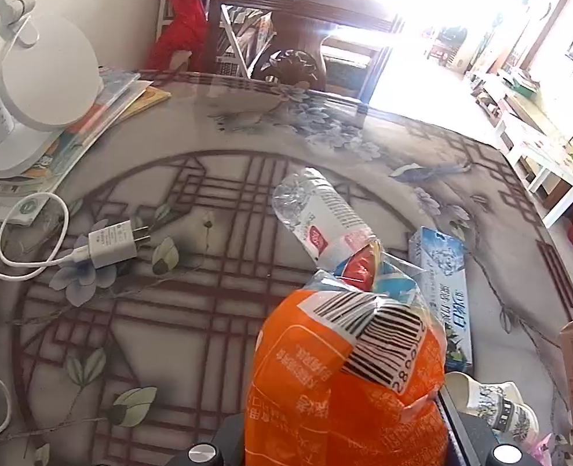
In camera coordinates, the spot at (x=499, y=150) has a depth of 633 millimetres.
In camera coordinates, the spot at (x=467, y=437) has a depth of 70 millimetres.
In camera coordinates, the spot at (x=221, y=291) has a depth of 294 millimetres.
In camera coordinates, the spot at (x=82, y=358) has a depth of 231 millimetres.
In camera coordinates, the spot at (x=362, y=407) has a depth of 64 millimetres.
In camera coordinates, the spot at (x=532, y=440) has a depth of 195 millimetres.
